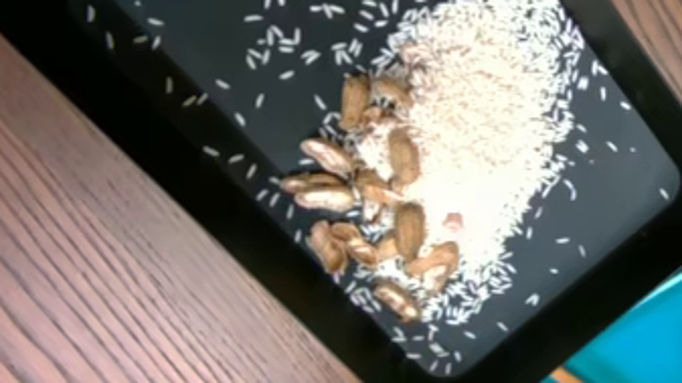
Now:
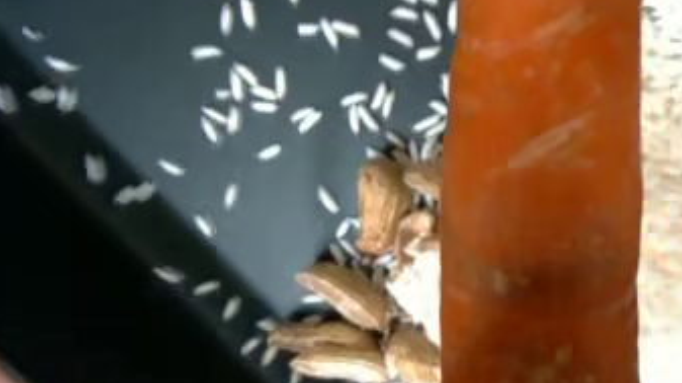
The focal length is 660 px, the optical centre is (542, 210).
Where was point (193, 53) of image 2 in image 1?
[245, 18]
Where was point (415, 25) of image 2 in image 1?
[375, 9]
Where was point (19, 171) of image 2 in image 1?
[119, 84]
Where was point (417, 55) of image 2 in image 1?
[375, 24]
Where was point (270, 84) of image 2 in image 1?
[291, 36]
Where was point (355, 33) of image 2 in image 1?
[341, 11]
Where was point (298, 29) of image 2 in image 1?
[310, 8]
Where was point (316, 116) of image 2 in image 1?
[316, 55]
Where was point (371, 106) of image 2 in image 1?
[348, 50]
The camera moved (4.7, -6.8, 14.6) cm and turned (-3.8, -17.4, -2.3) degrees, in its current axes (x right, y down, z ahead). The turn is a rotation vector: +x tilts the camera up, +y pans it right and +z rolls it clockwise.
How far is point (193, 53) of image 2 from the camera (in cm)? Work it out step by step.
In image 1: (245, 18)
Lens distortion: small
With the camera's turn undone = (245, 18) rotated by (3.8, 17.4, 2.3) degrees = (467, -20)
Disparity in x = 467 − 193 = 274 px
Pixels from centre = 467 − 542 = -75 px
Depth = (focal length × move right − pixels from centre × move ahead) / disparity = (660 × 4.7 − (-75) × 14.6) / 274 = (3102 − (-1095)) / 274 = 4197 / 274 = 15.3 cm
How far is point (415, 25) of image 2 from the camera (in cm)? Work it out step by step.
In image 1: (375, 9)
Lens distortion: small
With the camera's turn undone = (375, 9) rotated by (3.8, 17.4, 2.3) degrees = (586, -36)
Disparity in x = 586 − 415 = 171 px
Pixels from centre = 586 − 542 = 44 px
Depth = (focal length × move right − pixels from centre × move ahead) / disparity = (660 × 4.7 − 44 × 14.6) / 171 = (3102 − 642.4) / 171 = 2459.6 / 171 = 14.4 cm
